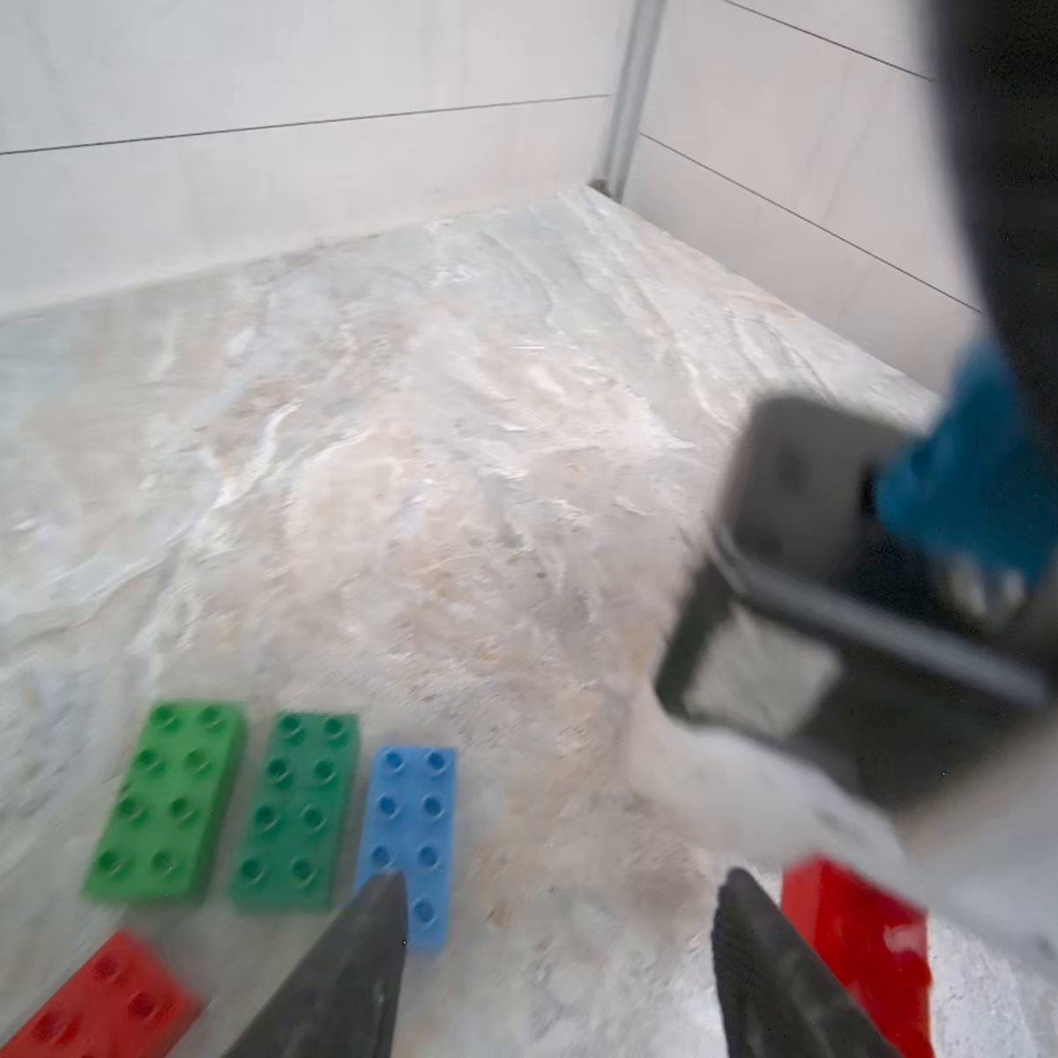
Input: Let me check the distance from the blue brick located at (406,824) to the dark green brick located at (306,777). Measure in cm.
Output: It's about 3.9 cm.
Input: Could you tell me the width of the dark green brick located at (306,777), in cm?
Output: About 3.2 cm, judging by the image.
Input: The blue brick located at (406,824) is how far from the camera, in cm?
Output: It's roughly 20.9 cm from the lens.
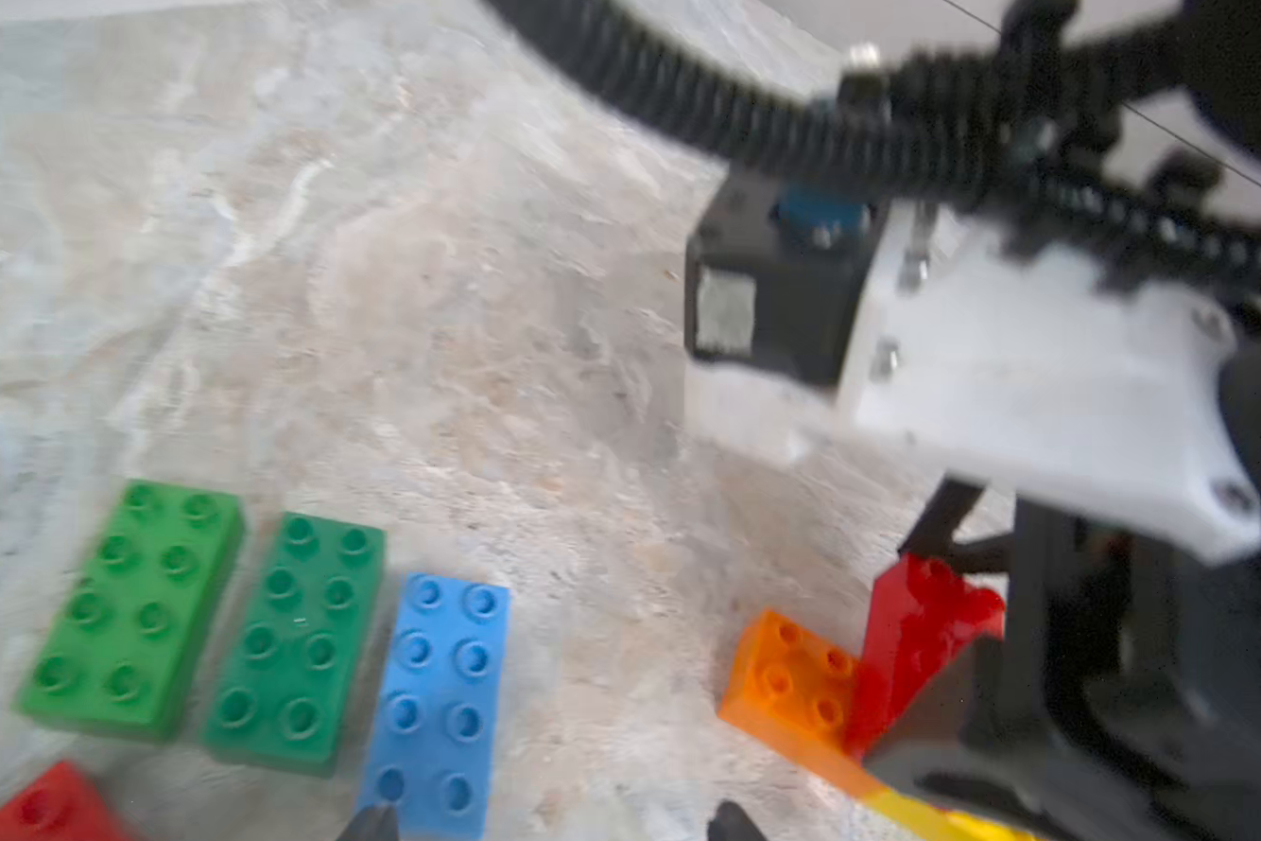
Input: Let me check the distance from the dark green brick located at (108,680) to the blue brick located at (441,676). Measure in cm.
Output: It's about 7.9 cm.
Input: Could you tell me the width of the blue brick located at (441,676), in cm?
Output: About 3.0 cm, judging by the image.
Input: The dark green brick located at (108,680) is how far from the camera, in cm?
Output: It's roughly 15.1 cm from the lens.
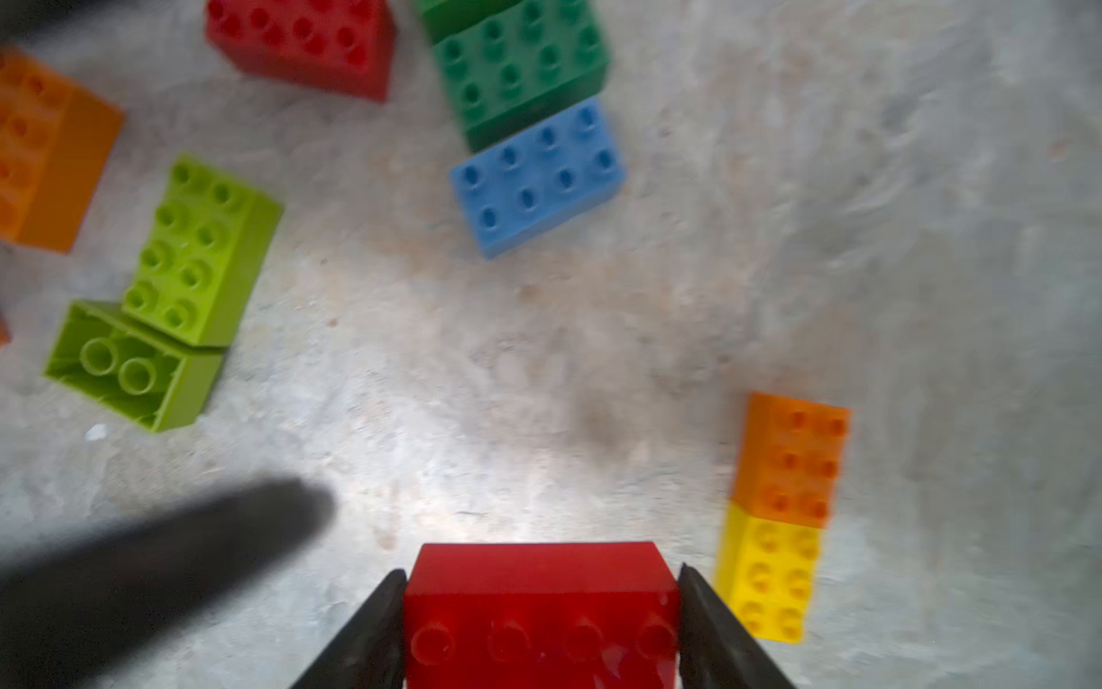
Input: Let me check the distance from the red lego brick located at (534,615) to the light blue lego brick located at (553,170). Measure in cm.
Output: It's about 13.6 cm.
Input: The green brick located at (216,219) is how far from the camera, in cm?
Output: It's roughly 15.1 cm from the lens.
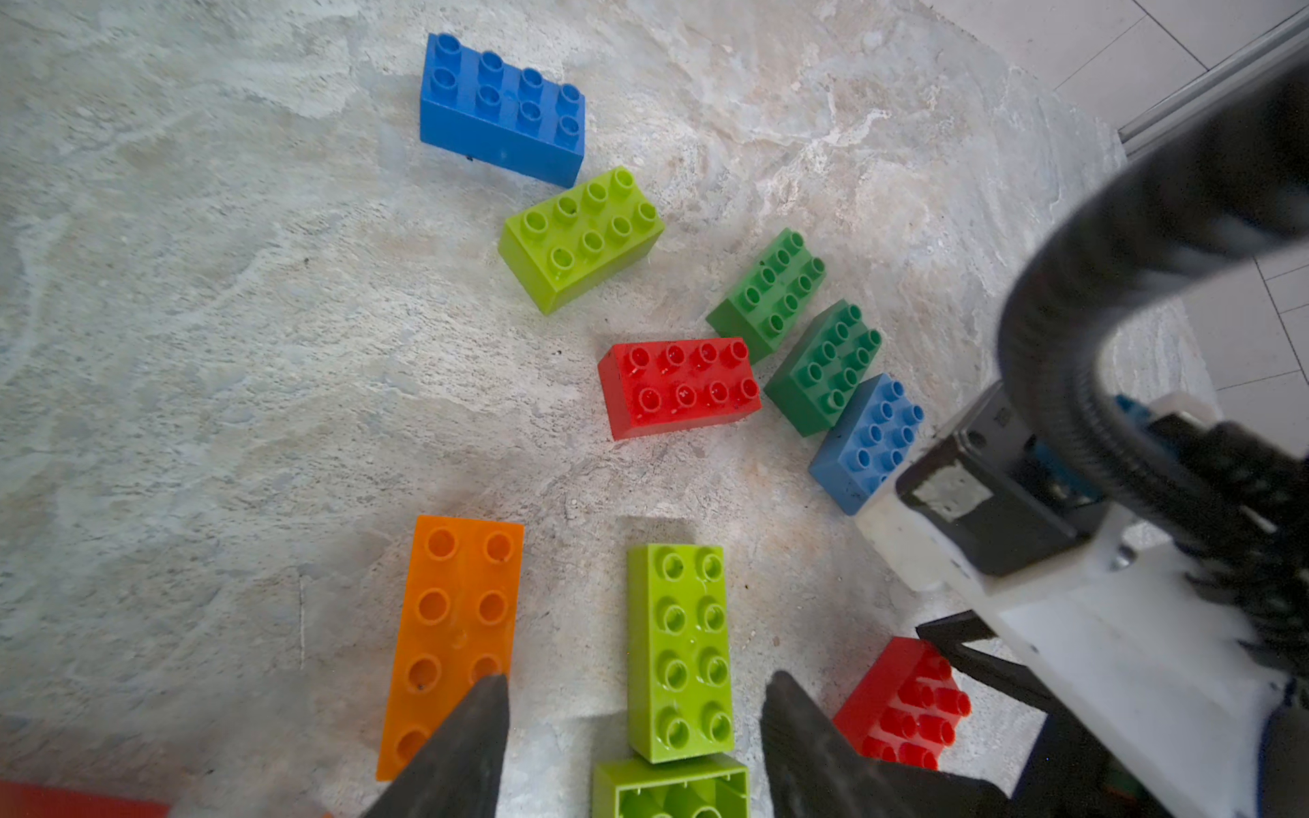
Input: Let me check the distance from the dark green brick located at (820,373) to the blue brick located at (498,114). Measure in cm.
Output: It's about 16.6 cm.
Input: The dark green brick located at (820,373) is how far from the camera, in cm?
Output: It's roughly 20.6 cm from the lens.
